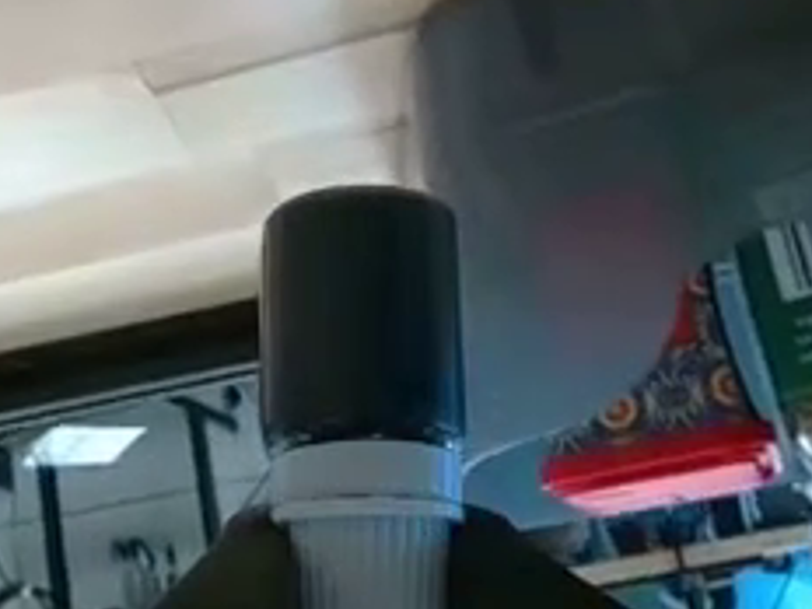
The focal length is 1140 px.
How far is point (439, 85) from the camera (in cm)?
20.6
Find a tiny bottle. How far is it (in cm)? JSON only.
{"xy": [362, 320], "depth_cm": 9.9}
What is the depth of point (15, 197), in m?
0.252
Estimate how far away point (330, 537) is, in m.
0.096
